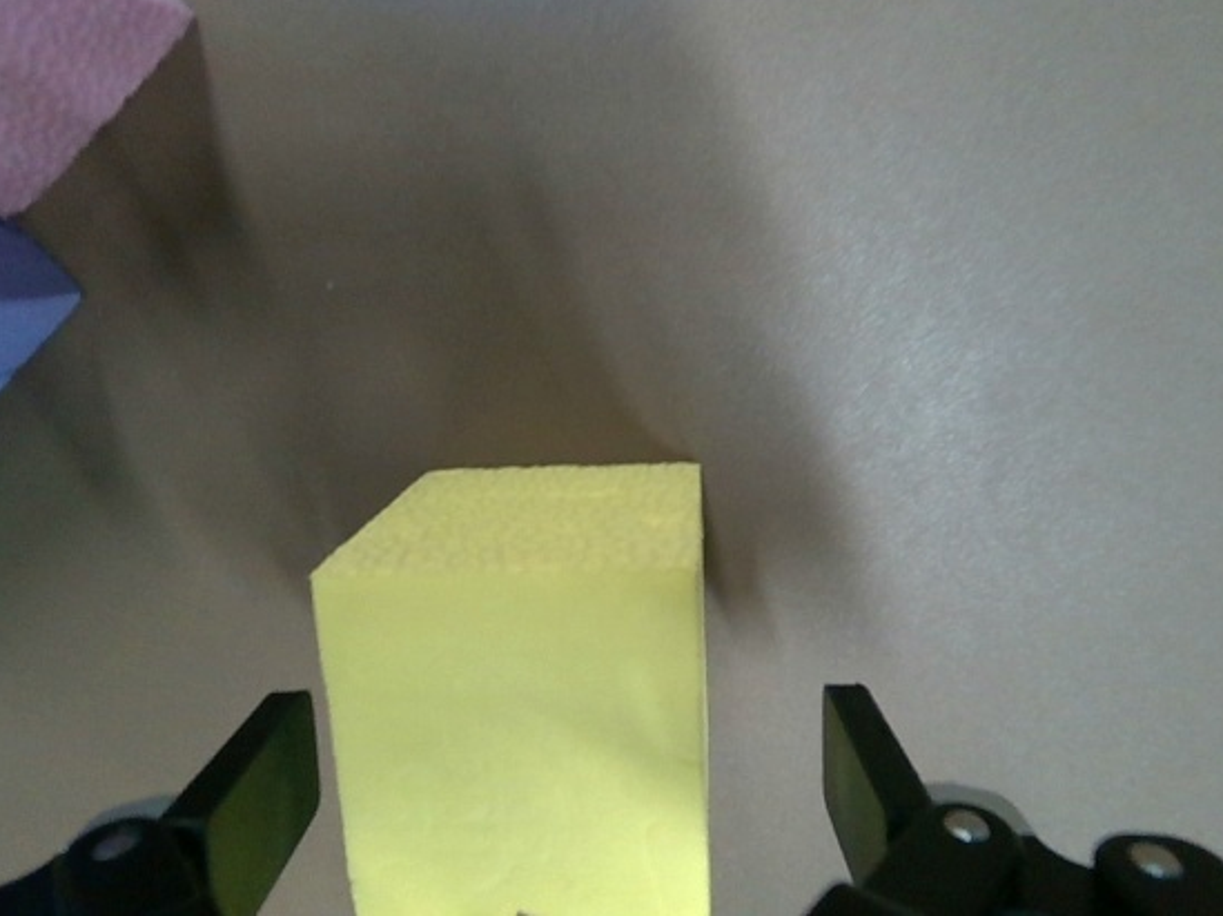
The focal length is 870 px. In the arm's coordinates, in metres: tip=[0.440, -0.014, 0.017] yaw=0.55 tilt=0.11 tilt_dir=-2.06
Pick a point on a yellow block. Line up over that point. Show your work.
Yellow block: pixel (513, 616)
Spot straight below the gripper: (572, 698)
Error right in the image: about -0.004 m
Error up in the image: about 0.032 m
Image right, in the arm's axes = (cos(yaw), sin(yaw)) = (cos(0.55), sin(0.55)) = (0.853, 0.523)
Image up, in the arm's axes = (-sin(yaw), cos(yaw)) = (-0.523, 0.853)
Move = error right * image right + error up * image up = -0.004 * (0.853, 0.523) + 0.032 * (-0.523, 0.853) = (-0.020, 0.025) m
Goal = tip + move = (0.440, -0.014) + (-0.020, 0.025) = (0.420, 0.011) m
Distance to move = sqrt((-0.020)^2 + 0.025^2) = 0.032 m
Lined up before moving (within 0.02 m)? 0.032 >= 0.02, so no
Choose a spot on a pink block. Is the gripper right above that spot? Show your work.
Pink block: pixel (41, 18)
Spot straight below the gripper: (572, 698)
Error right in the image: about -0.090 m
Error up in the image: about 0.125 m
Image right, in the arm's axes = (cos(yaw), sin(yaw)) = (cos(0.55), sin(0.55)) = (0.853, 0.523)
Image up, in the arm's axes = (-sin(yaw), cos(yaw)) = (-0.523, 0.853)
Move = error right * image right + error up * image up = -0.090 * (0.853, 0.523) + 0.125 * (-0.523, 0.853) = (-0.142, 0.060) m
Goal = tip + move = (0.440, -0.014) + (-0.142, 0.060) = (0.298, 0.046) m
Distance to move = sqrt((-0.142)^2 + 0.060^2) = 0.154 m
Lined up (within 0.02 m)? 0.154 >= 0.02, so no
